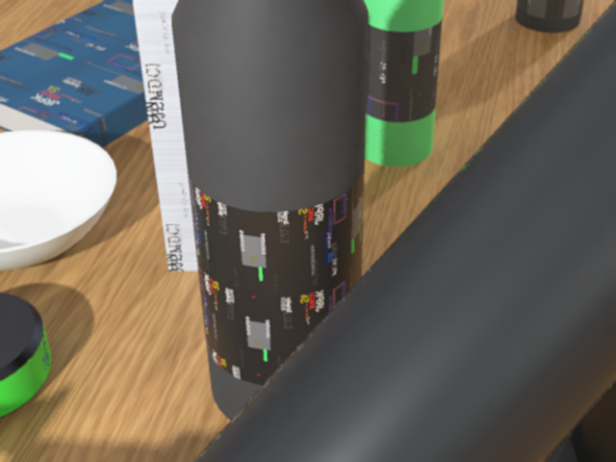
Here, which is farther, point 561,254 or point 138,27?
point 138,27

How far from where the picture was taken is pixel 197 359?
0.574 m

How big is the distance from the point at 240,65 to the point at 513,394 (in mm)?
215

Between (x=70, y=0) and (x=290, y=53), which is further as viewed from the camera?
(x=70, y=0)

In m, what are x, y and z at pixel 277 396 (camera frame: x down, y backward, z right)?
(0.041, -0.233, -0.007)

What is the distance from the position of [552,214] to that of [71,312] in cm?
44.6

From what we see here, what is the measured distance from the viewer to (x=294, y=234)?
44.0 cm

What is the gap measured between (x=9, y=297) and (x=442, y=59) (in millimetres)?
486

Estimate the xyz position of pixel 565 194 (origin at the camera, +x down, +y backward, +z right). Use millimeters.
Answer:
(-8, -221, 61)

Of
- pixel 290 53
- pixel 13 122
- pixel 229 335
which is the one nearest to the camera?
pixel 290 53

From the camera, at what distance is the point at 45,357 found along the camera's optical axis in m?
0.554

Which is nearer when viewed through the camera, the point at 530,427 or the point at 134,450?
the point at 530,427

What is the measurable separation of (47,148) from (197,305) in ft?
0.627

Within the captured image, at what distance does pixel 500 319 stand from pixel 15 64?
705 mm

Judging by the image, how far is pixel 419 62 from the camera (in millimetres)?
689

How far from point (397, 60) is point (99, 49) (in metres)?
0.306

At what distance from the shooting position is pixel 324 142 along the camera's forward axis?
417mm

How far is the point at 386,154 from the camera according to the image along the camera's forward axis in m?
0.736

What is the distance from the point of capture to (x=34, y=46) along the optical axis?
859mm

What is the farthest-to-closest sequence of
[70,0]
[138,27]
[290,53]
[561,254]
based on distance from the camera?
[70,0]
[138,27]
[290,53]
[561,254]

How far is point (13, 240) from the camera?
0.666 metres

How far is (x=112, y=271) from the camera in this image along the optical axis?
642 mm

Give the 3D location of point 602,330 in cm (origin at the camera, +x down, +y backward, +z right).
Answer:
(2.3, -22.0, 6.9)
